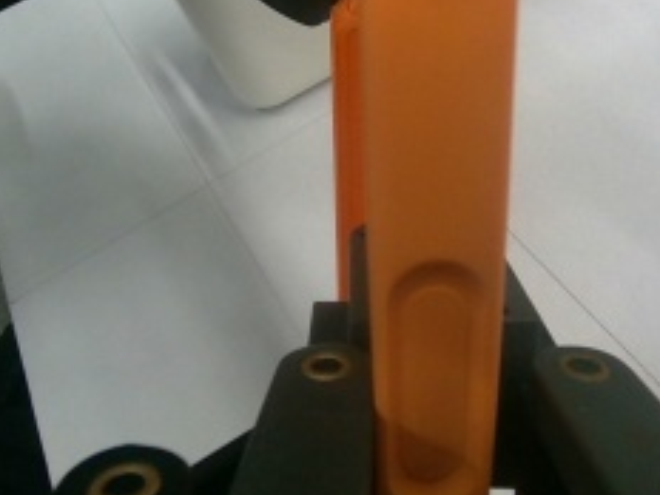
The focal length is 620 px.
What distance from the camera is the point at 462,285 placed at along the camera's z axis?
0.207 feet

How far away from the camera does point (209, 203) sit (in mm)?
295

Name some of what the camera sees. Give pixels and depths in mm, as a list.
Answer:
- case (436, 155): 59 mm
- tray (246, 38): 275 mm

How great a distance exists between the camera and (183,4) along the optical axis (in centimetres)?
26.8

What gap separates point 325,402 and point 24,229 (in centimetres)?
29.2

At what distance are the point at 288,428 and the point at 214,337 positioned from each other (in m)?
0.194

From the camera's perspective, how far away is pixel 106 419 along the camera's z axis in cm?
24.7

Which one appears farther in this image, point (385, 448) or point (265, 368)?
point (265, 368)

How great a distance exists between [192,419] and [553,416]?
0.192 meters

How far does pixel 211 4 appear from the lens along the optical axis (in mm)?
260

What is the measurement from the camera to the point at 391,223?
61 mm

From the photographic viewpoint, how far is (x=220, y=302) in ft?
0.863

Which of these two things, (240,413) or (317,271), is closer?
(240,413)

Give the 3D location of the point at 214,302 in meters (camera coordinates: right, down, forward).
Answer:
(-0.048, 0.023, 0.264)

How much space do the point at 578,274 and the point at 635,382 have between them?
166 millimetres

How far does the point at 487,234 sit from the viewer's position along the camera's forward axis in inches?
2.40

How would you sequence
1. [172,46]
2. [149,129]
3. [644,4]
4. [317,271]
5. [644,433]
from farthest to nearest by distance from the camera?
[172,46], [149,129], [644,4], [317,271], [644,433]

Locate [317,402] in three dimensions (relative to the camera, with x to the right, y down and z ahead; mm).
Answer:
(-1, 17, 70)
